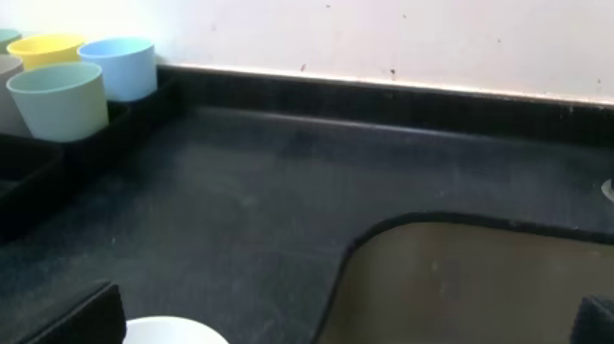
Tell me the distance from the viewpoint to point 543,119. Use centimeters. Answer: Point 543,119 lies at roughly 43.8 centimeters from the camera.
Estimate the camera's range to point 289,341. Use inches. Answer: Point 289,341 appears at a camera distance of 10.8 inches.
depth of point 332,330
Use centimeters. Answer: The estimated depth of point 332,330 from the camera is 29.2 centimeters.
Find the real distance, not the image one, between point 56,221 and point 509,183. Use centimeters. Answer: From point 56,221 to point 509,183 it is 37.8 centimeters.
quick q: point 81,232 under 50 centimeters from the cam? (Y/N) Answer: Y
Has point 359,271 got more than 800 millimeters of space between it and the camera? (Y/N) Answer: N
